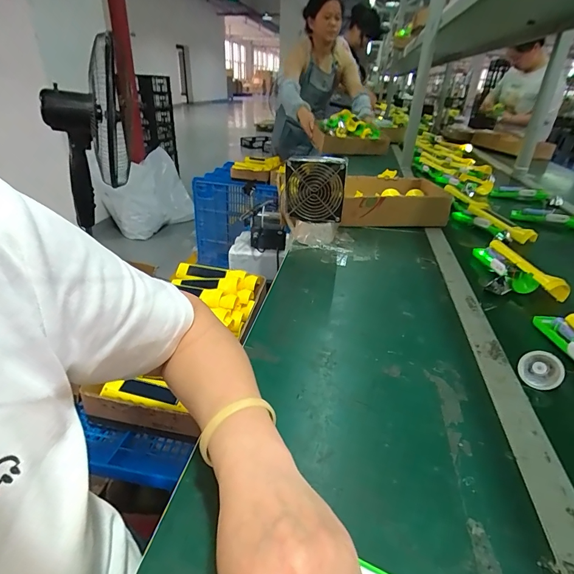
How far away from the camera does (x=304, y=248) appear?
2.506 ft

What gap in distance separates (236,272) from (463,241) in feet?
1.914

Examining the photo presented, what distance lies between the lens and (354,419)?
0.380 meters

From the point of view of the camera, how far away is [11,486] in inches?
6.91

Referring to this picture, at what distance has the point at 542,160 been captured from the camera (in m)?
1.903

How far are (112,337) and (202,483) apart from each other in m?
0.152

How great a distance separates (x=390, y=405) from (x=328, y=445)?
3.48 inches

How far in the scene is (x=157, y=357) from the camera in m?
0.314

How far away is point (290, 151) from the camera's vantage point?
7.498 feet

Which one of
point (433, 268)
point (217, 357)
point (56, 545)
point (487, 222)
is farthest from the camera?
point (487, 222)

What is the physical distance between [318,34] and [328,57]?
0.211 metres

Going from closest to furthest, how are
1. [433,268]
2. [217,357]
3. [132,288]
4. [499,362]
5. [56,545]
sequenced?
[56,545] → [132,288] → [217,357] → [499,362] → [433,268]

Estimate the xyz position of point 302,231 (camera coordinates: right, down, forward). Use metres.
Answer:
(0.032, -0.115, 0.762)

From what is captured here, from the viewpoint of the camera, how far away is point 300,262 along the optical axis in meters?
0.704

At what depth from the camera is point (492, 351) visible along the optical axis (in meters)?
0.482

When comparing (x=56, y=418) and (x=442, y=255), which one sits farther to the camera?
(x=442, y=255)

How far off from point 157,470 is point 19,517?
37.9 cm

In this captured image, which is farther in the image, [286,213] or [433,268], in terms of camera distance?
[286,213]

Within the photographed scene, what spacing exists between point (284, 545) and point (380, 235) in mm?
741

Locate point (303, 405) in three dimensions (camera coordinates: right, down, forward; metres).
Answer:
(0.017, 0.128, 0.395)

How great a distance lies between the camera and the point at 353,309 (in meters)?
0.562

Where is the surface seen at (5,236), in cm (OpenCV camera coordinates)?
(-15.0, -2.7, 19.4)

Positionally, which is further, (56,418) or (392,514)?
(392,514)
